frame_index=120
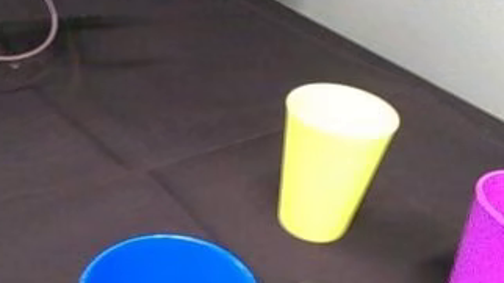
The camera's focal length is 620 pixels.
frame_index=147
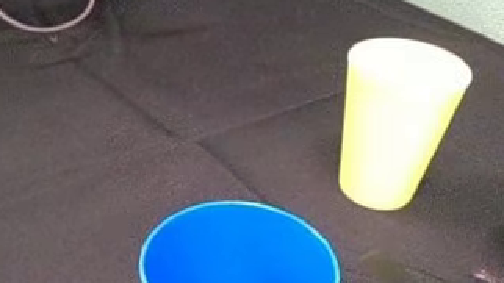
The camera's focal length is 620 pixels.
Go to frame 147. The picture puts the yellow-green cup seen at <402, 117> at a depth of 30.7 cm.
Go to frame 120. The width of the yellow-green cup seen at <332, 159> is 5.6 cm.
